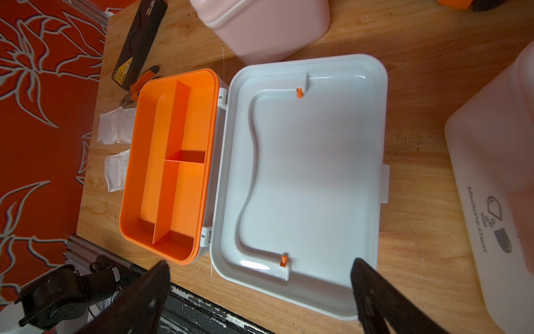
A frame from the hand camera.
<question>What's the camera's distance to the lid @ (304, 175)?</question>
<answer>~7.9 in</answer>
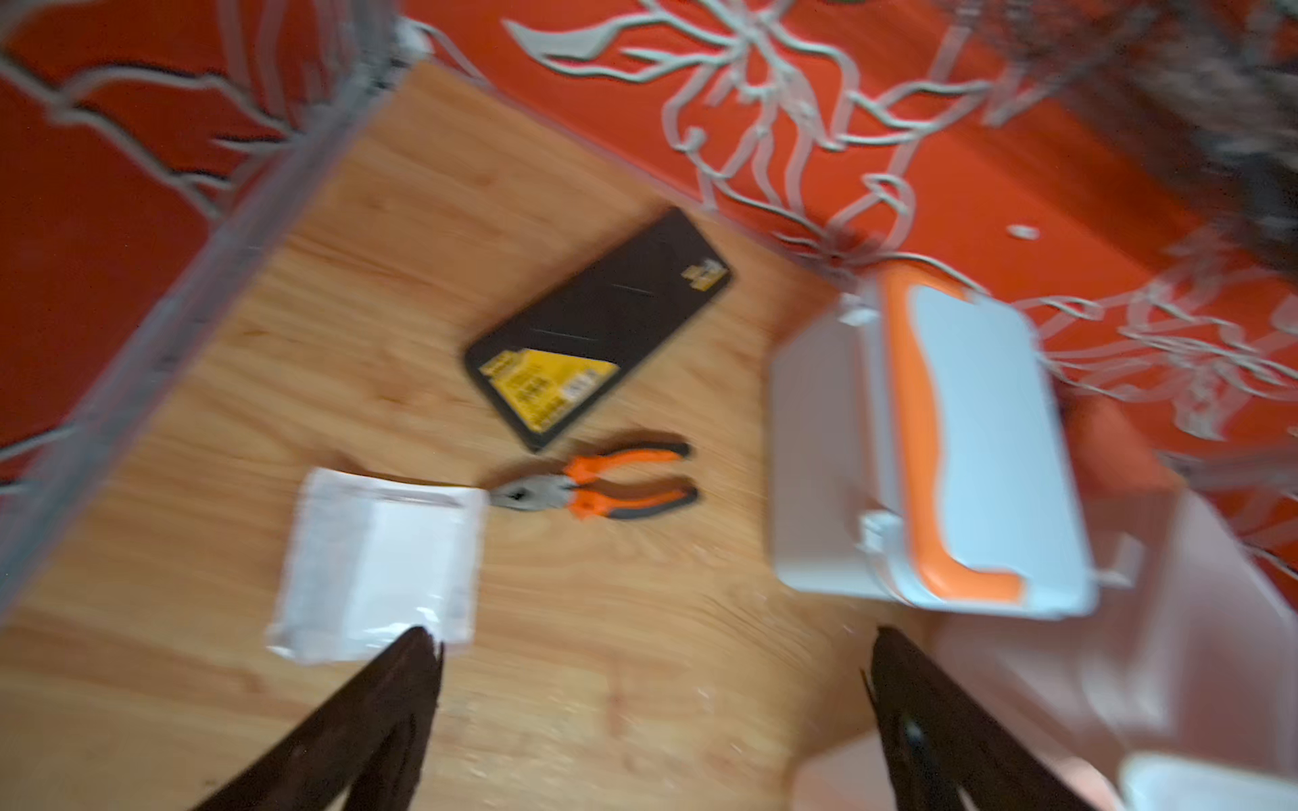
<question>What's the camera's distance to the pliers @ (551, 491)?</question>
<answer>~12.7 in</answer>
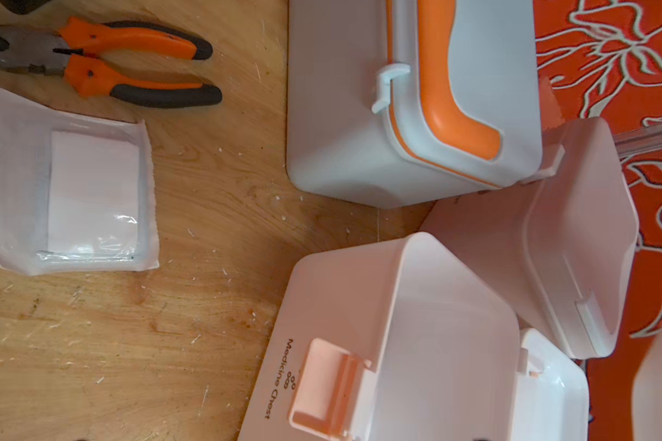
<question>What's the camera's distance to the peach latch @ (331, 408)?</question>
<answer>~8.0 in</answer>
